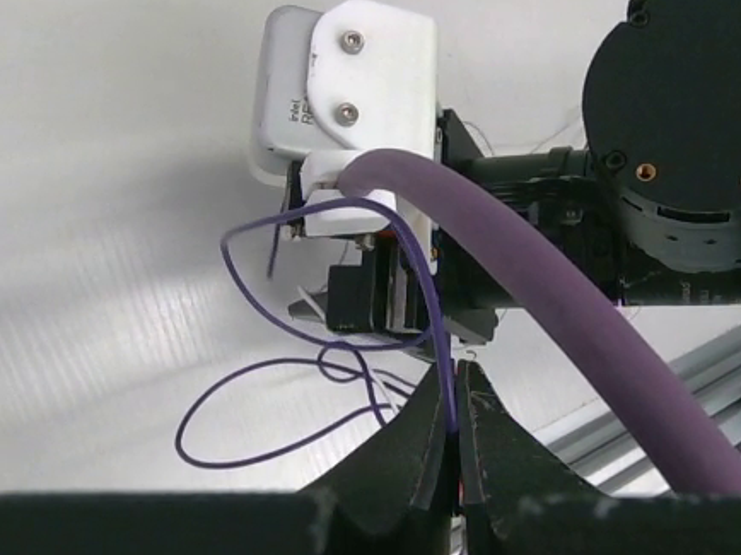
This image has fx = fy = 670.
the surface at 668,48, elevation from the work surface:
22.4 cm
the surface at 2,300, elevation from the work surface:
0.0 cm
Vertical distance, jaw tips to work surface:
19.5 cm
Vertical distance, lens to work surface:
32.9 cm
